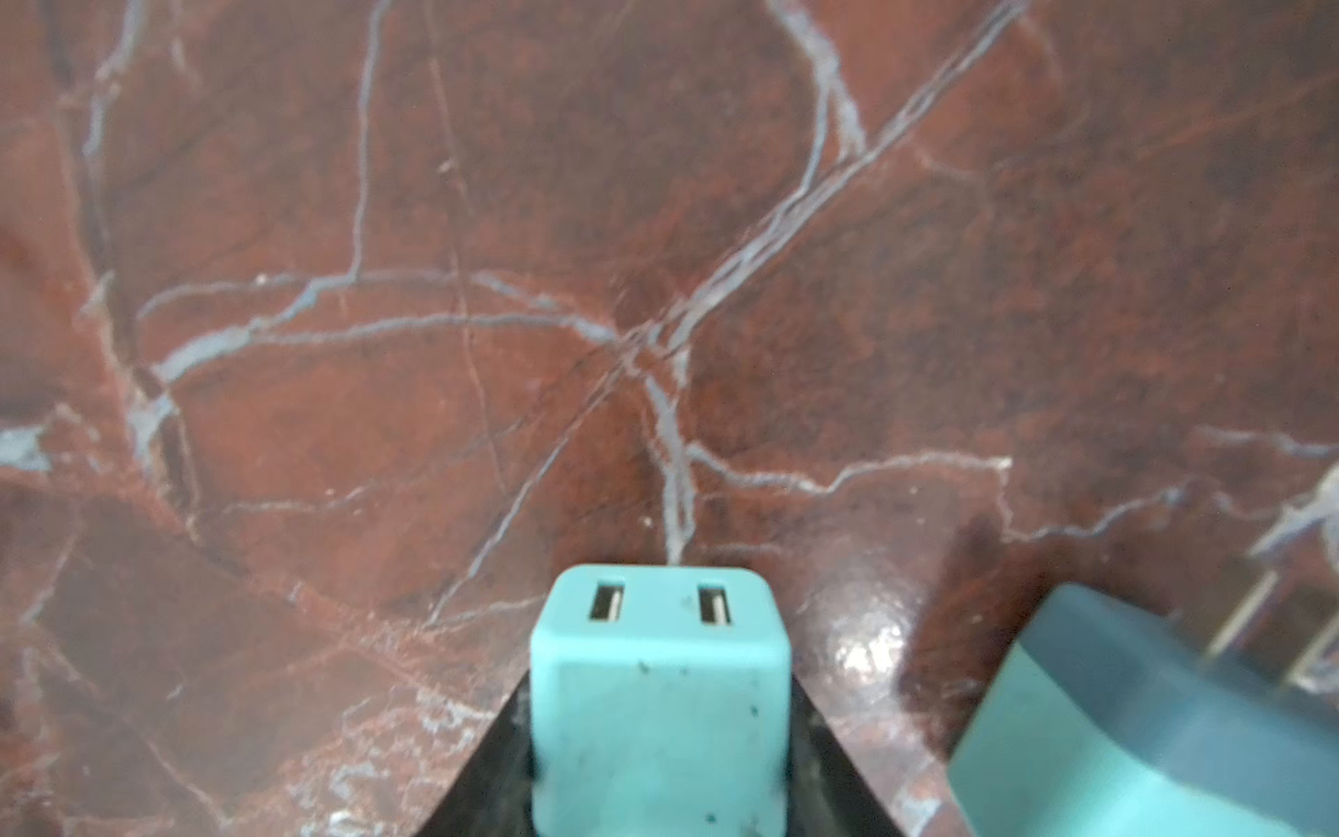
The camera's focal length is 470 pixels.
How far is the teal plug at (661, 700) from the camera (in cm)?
7.1
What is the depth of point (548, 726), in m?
0.070
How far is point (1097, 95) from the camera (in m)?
0.073
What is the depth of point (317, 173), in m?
0.083
